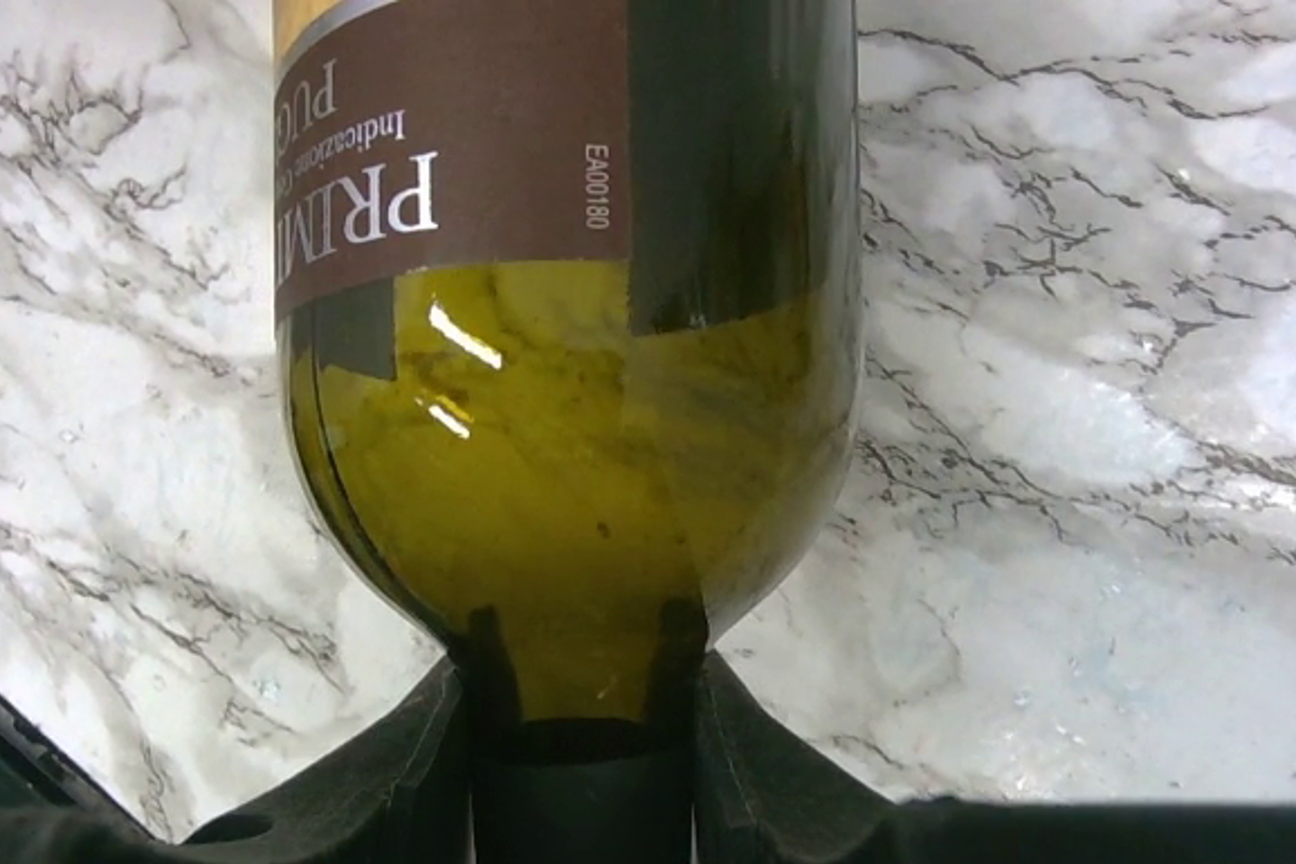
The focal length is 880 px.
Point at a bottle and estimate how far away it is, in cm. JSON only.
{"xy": [567, 218], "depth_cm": 9.2}
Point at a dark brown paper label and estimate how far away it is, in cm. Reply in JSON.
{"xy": [452, 133], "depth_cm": 9.1}
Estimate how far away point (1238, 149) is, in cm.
18.1
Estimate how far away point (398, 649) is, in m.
0.273
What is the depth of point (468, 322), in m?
0.095
